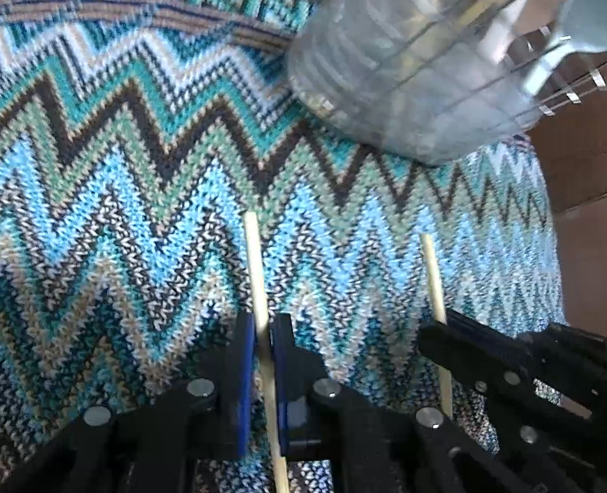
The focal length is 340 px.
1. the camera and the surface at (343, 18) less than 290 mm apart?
yes
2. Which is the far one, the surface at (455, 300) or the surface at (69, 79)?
The surface at (455, 300) lies farther out.
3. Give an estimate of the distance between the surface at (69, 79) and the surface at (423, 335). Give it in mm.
202 mm
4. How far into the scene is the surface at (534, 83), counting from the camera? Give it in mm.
Roughly 123 mm from the viewpoint.
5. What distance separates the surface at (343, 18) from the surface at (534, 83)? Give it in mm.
approx 100 mm
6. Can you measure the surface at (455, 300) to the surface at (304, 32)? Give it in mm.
Estimated: 182 mm.
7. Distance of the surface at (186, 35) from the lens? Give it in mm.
Estimated at 148 mm.
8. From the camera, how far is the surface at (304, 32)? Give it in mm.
Somewhere near 149 mm.
